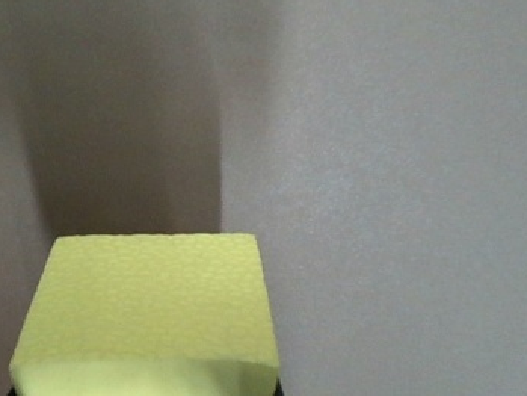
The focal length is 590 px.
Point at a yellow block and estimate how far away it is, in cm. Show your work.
Pixel: (145, 361)
Endpoints: (17, 388), (274, 388)
Size in pixels = 274 − 17 = 257 px
Actual size ≈ 5.6 cm
Depth = focal length × actual size / size in pixels = 590 × 5.6 / 257 = 12.9 cm
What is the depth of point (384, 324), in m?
0.239
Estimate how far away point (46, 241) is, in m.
0.233
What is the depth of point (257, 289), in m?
0.150
